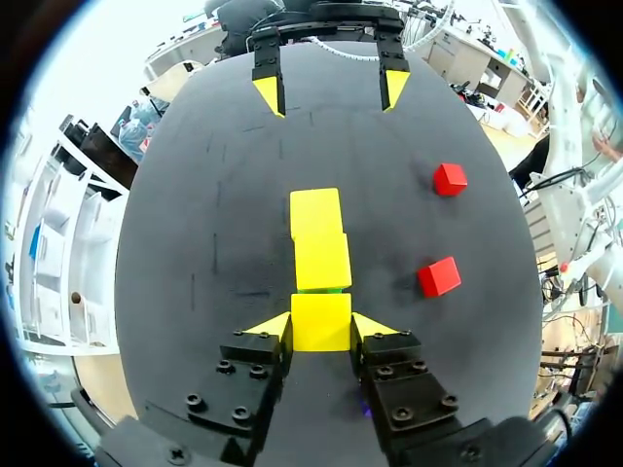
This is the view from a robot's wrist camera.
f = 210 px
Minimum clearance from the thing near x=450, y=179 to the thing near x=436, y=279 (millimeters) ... 86
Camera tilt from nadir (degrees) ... 19
